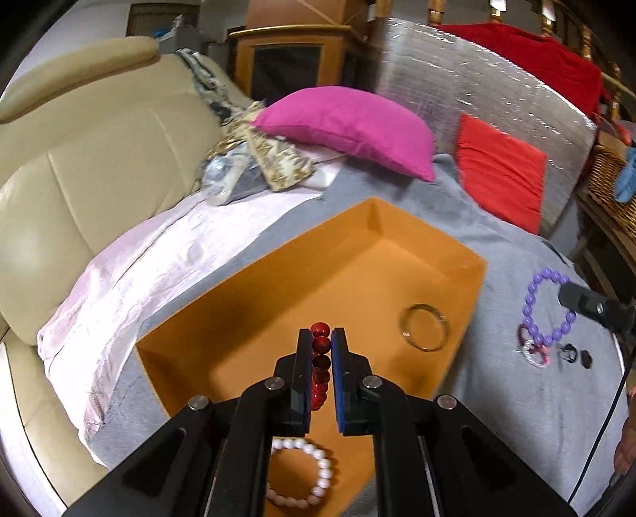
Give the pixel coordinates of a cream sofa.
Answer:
(72,191)

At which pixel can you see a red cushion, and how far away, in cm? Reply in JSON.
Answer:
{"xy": [501, 171], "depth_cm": 63.2}

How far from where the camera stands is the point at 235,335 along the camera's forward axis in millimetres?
240

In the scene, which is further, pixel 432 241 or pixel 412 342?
pixel 432 241

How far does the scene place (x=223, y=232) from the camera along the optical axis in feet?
1.233

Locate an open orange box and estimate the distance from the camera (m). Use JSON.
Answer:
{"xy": [461, 278], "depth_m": 0.316}

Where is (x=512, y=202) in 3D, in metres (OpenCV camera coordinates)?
(0.674, -0.243, 0.622)

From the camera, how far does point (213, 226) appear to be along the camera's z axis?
1.263 ft

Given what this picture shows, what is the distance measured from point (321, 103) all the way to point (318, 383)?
495mm

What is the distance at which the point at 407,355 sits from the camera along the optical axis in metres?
0.239

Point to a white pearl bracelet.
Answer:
(314, 473)

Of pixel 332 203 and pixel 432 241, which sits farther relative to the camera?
pixel 332 203

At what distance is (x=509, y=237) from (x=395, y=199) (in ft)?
1.091

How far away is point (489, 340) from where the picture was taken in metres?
0.267

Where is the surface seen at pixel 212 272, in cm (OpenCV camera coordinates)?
(-13.8, -0.1, 30.2)

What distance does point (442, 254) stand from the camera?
324 mm

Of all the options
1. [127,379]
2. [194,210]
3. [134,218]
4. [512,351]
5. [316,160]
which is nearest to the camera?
[127,379]

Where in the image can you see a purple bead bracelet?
(541, 310)

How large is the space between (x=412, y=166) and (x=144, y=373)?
1.627 feet

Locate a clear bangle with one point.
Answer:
(425, 327)

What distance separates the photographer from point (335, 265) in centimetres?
32.6

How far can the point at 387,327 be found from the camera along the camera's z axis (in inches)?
10.39

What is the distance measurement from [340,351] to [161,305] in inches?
10.23
